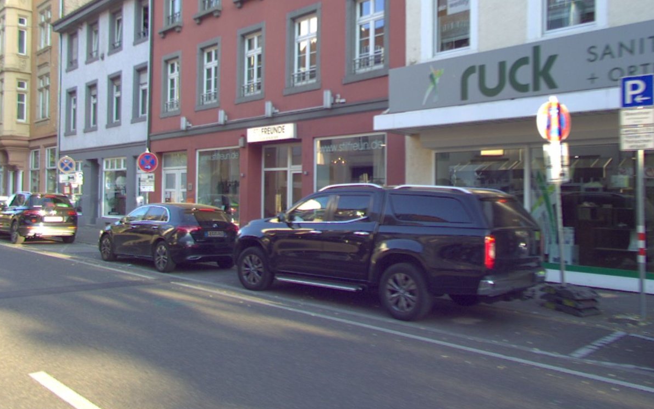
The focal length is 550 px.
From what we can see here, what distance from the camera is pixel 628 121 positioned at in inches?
291

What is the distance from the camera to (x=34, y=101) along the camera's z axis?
2960 centimetres

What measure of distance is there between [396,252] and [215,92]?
39.3 ft

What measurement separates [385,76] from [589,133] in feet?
16.2

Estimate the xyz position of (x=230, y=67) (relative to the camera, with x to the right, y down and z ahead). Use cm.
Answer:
(-304, -420, 1711)

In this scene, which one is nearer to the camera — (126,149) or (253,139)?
(253,139)

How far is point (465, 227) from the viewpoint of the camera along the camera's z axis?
672 cm

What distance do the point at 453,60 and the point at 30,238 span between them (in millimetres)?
14554

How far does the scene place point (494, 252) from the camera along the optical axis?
6.55m

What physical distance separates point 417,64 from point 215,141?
791 cm

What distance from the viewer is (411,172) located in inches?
479

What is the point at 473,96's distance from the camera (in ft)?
31.9

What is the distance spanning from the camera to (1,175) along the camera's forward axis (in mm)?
34639

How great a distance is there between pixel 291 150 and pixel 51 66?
56.5 ft

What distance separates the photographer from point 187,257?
11220 mm

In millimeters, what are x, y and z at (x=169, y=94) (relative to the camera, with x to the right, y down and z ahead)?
(-5829, -3942, 20111)

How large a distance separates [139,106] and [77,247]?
6.70m

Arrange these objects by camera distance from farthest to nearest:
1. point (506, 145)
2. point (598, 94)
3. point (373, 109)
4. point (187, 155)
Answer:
point (187, 155) → point (373, 109) → point (506, 145) → point (598, 94)

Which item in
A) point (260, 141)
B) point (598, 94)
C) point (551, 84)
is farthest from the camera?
point (260, 141)

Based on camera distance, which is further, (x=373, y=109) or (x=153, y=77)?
(x=153, y=77)

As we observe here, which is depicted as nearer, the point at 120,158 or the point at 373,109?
the point at 373,109

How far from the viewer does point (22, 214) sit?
17030mm

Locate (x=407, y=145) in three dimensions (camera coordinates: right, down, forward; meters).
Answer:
(1.81, -1.29, 12.21)
